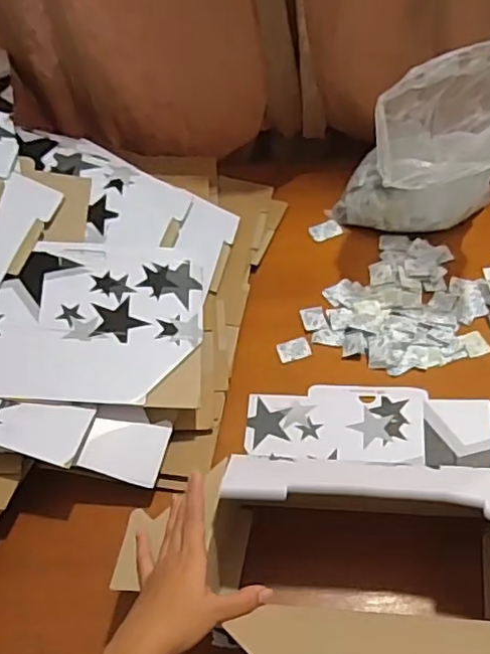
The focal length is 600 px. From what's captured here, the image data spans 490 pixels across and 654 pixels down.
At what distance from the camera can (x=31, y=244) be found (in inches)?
28.63

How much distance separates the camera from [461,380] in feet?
2.336

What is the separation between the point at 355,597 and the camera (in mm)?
568

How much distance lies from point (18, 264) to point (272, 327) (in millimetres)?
305

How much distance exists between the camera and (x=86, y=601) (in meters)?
0.590

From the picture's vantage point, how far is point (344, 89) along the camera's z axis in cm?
86.6

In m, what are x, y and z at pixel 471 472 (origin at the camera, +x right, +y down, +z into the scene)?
(0.205, 0.133, 0.523)

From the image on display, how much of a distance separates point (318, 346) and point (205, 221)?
0.747 ft

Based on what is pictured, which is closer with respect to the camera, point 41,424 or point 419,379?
point 41,424

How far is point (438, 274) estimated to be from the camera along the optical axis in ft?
2.665

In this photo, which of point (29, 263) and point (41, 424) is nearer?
point (41, 424)

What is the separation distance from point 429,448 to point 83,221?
1.622 feet

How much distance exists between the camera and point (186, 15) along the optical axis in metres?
0.811

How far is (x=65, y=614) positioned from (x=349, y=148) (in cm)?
81.3

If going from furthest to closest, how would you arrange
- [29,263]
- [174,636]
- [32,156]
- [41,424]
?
[32,156] → [29,263] → [41,424] → [174,636]

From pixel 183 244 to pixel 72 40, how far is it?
281 mm

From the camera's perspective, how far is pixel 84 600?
0.590m

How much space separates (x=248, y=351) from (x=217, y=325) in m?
0.050

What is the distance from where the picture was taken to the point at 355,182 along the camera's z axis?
2.854 feet

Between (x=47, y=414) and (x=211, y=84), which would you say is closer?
(x=47, y=414)

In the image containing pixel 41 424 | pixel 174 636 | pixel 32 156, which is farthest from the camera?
pixel 32 156

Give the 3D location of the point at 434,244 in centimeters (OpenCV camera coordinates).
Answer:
(26.1, -10.2, 86.9)

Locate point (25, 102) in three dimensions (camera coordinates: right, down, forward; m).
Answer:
(-0.314, -0.304, 0.959)
